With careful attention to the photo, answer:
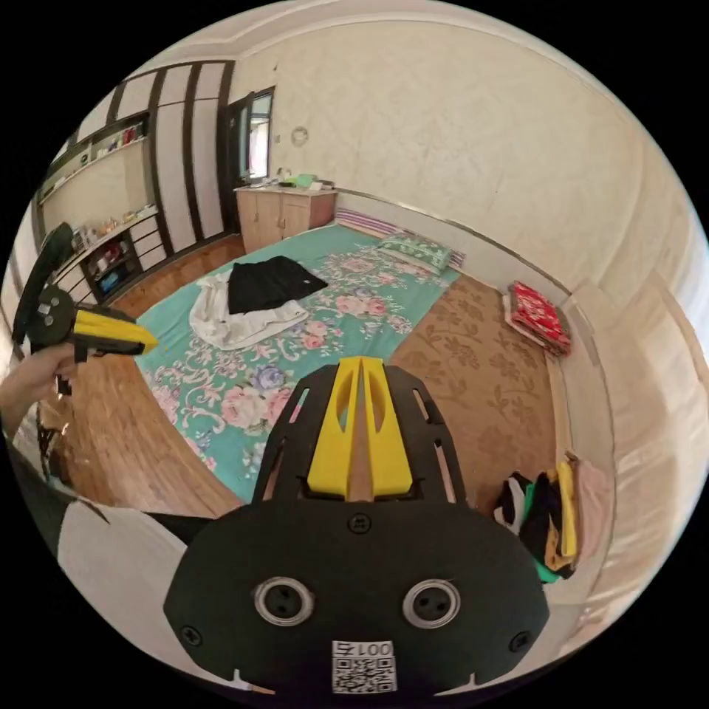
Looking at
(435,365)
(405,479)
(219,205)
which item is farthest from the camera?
(219,205)

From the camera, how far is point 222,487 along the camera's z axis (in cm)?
42.7

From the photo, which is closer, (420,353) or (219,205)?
(420,353)

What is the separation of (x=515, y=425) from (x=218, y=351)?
1220 millimetres

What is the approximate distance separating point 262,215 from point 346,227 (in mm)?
901

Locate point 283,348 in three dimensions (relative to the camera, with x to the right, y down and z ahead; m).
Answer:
(-0.276, -0.052, 0.746)

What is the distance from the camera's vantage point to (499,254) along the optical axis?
1.293 metres

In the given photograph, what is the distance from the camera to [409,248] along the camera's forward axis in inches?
53.76

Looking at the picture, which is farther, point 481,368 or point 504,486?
point 481,368

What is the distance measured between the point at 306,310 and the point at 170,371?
2.022 feet

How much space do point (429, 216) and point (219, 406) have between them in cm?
186.8

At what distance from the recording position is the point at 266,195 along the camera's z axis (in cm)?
152.3

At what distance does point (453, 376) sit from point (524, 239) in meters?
1.366

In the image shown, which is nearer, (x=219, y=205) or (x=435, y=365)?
(x=435, y=365)

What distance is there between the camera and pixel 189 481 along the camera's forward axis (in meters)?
0.413

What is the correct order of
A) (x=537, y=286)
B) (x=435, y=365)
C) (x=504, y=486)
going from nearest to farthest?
(x=504, y=486), (x=435, y=365), (x=537, y=286)

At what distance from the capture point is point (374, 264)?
129.9 cm

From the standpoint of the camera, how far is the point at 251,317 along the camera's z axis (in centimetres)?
81.7

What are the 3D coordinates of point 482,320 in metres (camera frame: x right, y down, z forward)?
(0.761, -0.255, 1.121)

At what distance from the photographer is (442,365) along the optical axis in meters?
0.840

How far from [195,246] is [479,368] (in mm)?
3637

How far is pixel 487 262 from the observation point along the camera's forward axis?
139.1 cm

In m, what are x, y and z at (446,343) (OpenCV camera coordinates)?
(0.422, -0.094, 0.935)
